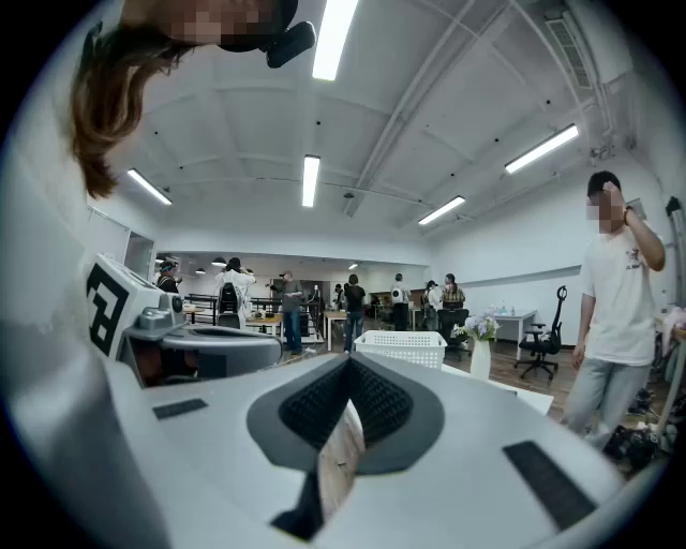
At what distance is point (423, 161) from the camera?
243.2cm

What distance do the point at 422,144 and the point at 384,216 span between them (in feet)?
8.076

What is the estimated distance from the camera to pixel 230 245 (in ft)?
11.494

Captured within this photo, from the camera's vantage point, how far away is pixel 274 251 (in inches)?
149.09

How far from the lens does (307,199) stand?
2677mm

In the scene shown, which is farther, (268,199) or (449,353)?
(268,199)

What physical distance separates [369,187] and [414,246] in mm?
2548

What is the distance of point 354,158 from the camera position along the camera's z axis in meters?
2.584

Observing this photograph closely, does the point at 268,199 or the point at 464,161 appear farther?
the point at 268,199

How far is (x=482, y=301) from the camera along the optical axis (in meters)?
3.286

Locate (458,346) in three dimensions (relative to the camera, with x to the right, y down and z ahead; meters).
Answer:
(2.164, 1.434, 2.648)

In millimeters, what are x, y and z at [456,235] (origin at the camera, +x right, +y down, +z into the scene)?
(3074, -1093, 4025)

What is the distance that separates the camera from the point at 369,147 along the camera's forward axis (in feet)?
7.644

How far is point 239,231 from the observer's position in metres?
3.570

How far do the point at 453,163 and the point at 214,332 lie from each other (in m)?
3.690

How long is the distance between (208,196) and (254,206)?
1.443 metres

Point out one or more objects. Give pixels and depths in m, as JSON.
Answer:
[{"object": "basket", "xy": [402, 346], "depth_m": 0.542}]
